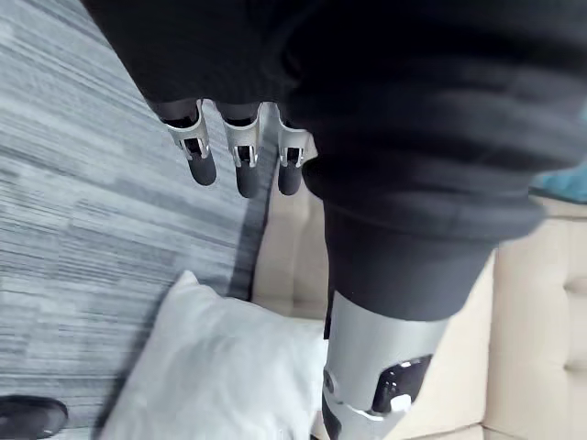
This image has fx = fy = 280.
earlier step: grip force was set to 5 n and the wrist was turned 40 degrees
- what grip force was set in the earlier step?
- 5 n
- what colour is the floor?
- the floor is grey.
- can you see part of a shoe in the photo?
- yes, at the bottom left
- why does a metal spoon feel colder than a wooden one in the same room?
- metal conducts heat away from your hand faster than wood does.
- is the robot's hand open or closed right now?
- open
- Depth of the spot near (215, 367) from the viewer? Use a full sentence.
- In this image, the depth of the spot near (215, 367) is roughly 0.418 m.
